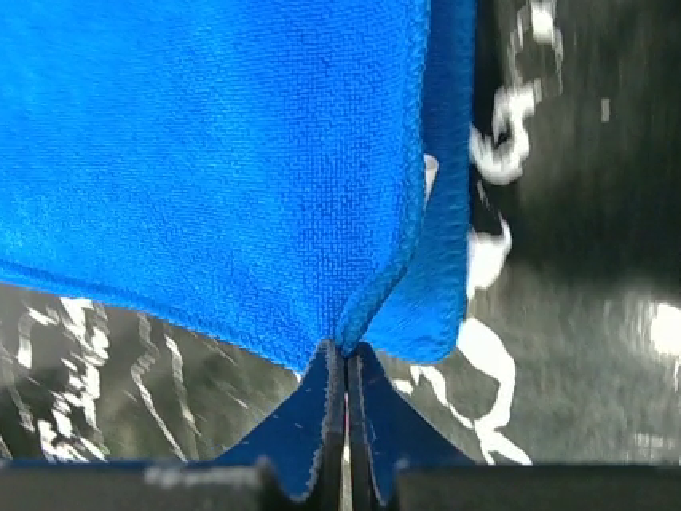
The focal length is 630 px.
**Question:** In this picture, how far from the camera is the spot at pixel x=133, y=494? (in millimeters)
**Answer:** 33

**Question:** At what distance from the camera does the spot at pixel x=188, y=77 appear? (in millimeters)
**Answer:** 185

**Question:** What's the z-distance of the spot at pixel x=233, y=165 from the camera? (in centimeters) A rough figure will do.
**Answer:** 18

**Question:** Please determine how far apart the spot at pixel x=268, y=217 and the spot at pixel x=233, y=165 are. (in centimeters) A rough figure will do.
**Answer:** 2

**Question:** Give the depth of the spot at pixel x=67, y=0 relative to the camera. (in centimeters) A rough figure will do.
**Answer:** 20

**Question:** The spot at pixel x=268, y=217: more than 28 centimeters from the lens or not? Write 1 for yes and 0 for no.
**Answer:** 0

